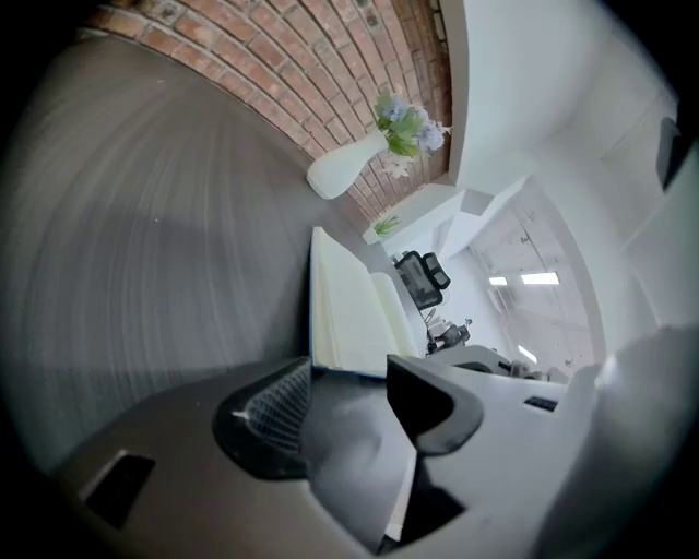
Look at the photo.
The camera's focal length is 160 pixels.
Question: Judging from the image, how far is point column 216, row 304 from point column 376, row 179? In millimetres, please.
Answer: 974 mm

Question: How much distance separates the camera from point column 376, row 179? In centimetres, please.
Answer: 83.7 cm

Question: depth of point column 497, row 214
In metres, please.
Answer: 2.667 m

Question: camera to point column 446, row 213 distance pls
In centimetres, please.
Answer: 123.0 cm

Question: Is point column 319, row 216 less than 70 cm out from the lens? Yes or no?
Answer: yes

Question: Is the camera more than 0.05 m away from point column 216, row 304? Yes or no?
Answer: yes

